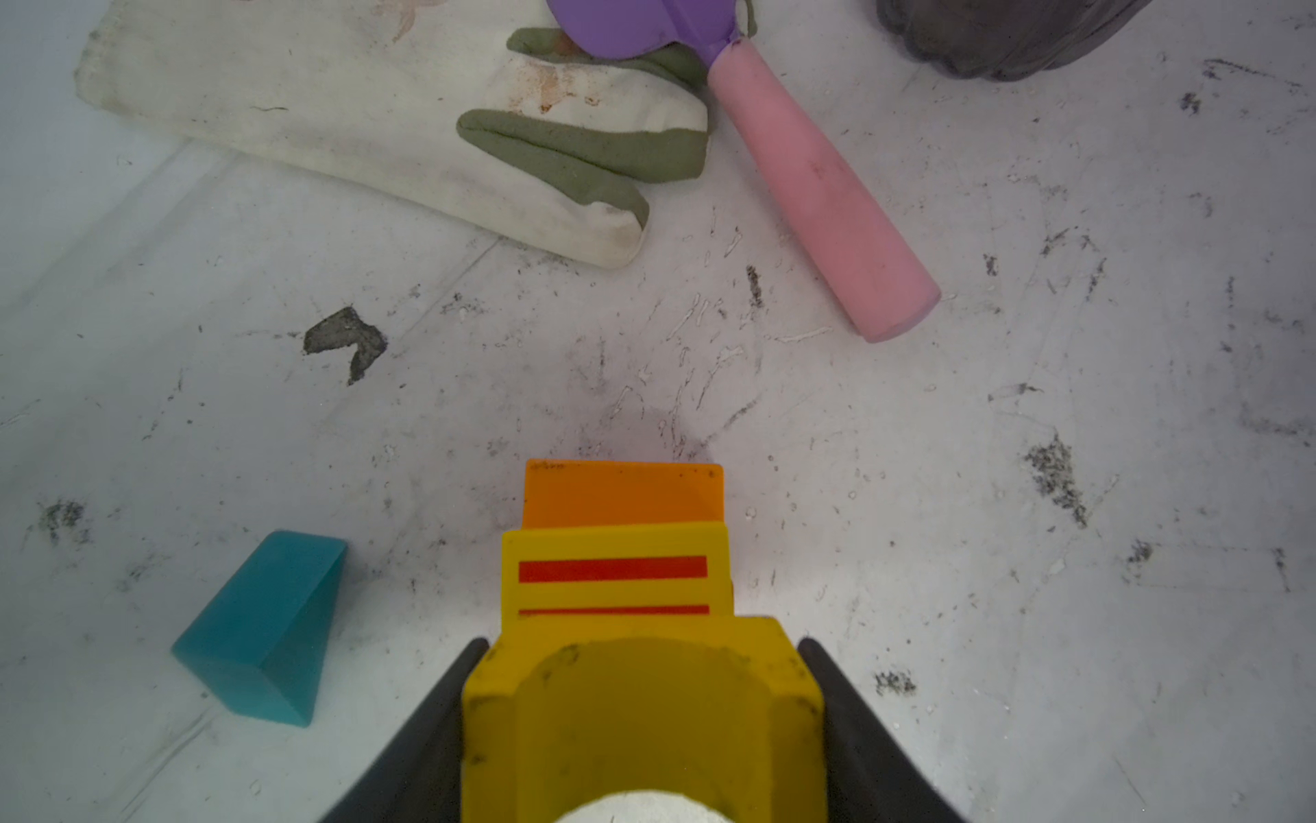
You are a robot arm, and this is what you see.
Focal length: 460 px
Q1. Between the pink handle and the glove, which is further from where the shot was taken?
A1. glove

Q2. What is the longest measurement of the pink handle? Give it in centimetres. Number only.
A2. 10.2

